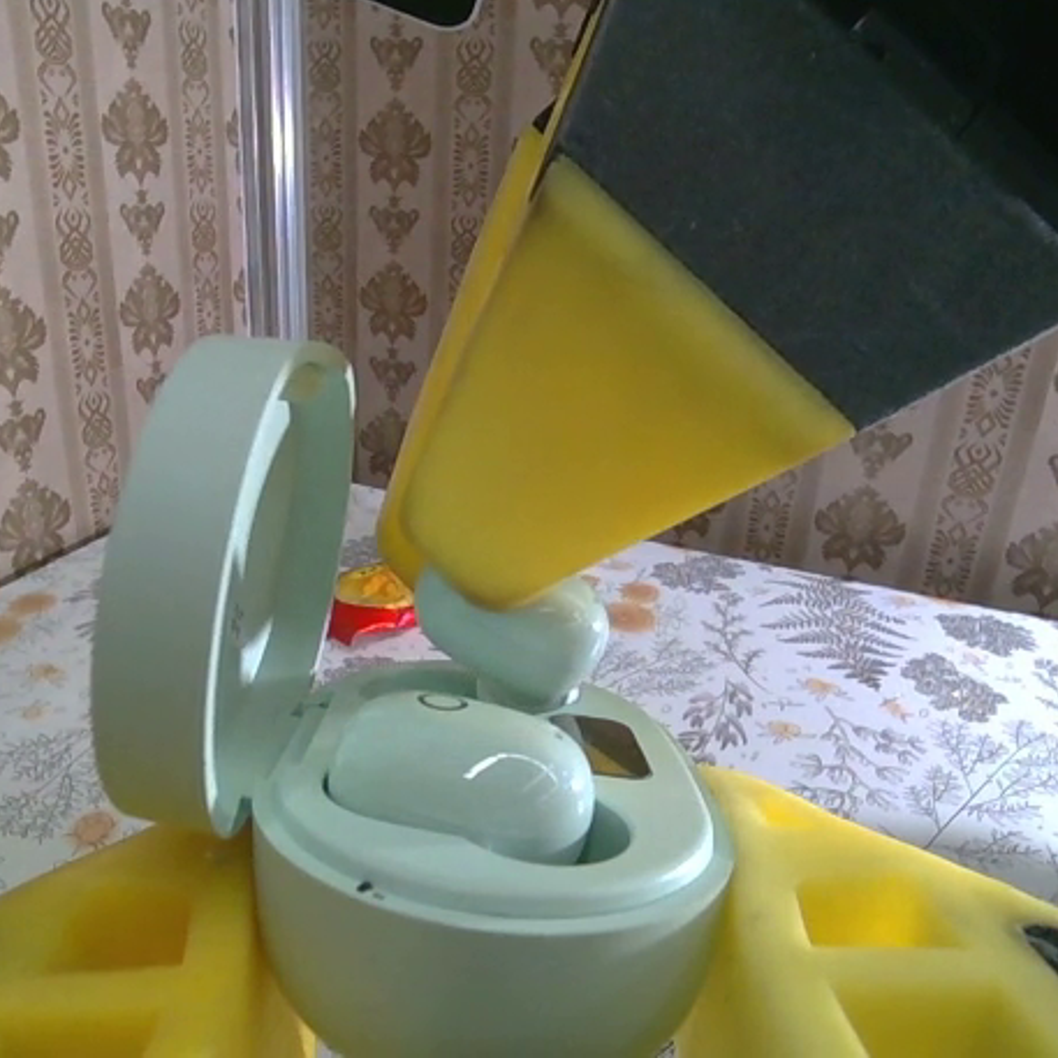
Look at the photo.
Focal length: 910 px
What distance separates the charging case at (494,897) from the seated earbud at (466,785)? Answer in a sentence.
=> The segment joining the charging case at (494,897) and the seated earbud at (466,785) has a length of 1.0 centimetres.
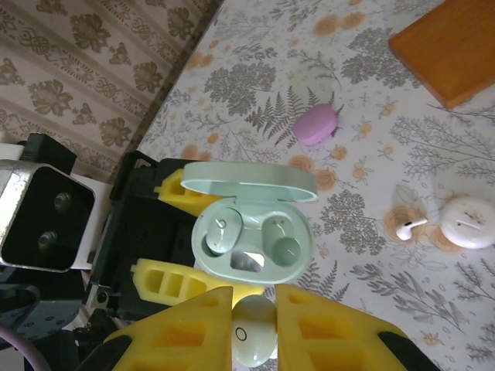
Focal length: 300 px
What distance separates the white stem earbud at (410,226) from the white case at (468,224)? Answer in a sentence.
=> The segment joining the white stem earbud at (410,226) and the white case at (468,224) has a length of 4.9 centimetres.
